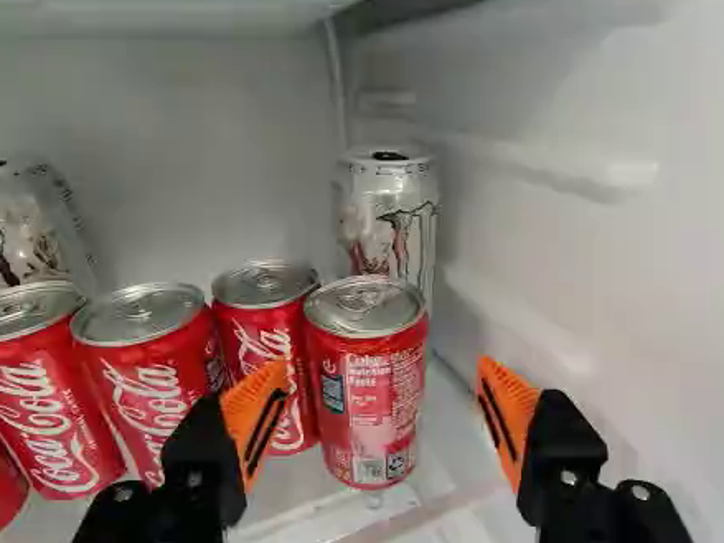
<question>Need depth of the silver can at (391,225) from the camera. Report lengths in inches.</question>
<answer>8.5</answer>
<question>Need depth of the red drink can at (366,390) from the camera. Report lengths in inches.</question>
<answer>6.9</answer>
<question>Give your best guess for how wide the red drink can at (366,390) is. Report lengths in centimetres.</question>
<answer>5.4</answer>
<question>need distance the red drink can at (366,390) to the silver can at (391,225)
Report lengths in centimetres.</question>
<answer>9.2</answer>
